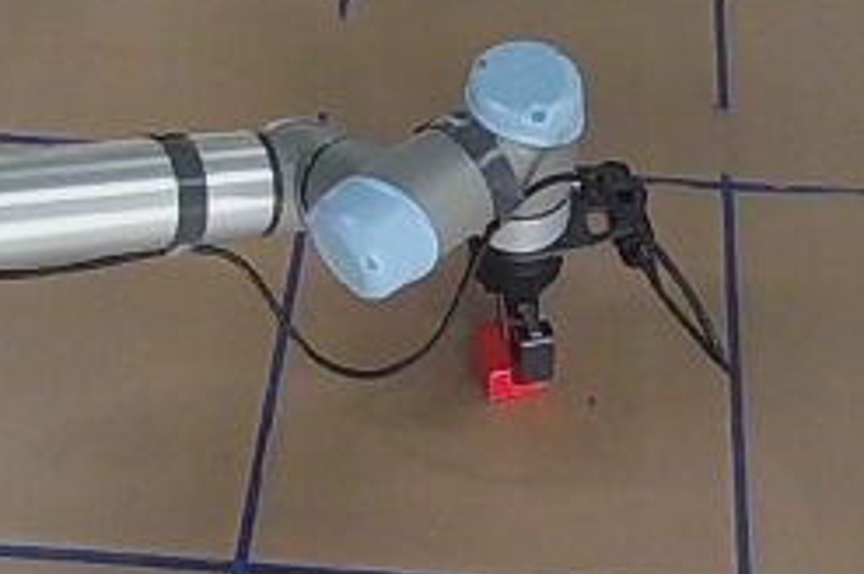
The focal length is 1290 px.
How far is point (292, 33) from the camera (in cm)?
134.8
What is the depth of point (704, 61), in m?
1.33
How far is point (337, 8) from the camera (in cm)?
136.9
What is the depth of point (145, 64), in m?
1.32
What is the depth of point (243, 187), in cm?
86.0
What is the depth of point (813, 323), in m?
1.15
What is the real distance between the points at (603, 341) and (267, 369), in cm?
29.5
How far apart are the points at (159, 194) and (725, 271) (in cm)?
56.4
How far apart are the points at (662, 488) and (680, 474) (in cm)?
2.0
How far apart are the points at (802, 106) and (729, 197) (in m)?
0.14
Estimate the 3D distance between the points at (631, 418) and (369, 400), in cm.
22.4
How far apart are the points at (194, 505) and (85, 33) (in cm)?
54.9
